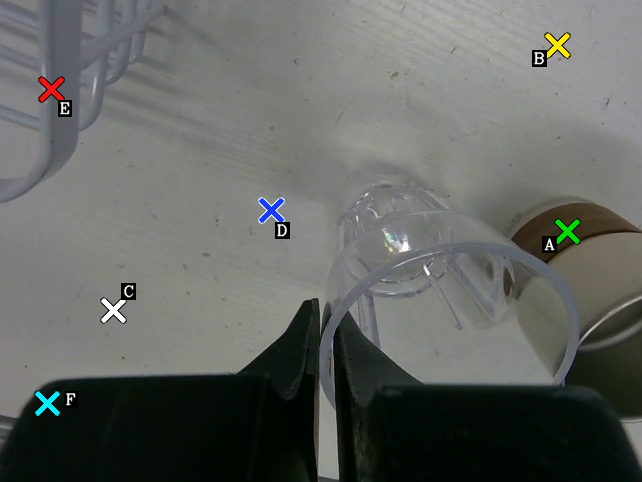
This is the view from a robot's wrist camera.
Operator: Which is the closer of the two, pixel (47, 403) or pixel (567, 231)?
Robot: pixel (47, 403)
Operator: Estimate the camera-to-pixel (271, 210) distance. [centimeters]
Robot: about 20.4 cm
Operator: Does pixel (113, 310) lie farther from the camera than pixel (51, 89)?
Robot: yes
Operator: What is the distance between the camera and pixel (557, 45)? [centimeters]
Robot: about 16.8 cm
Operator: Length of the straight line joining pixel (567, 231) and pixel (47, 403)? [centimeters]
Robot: about 19.9 cm
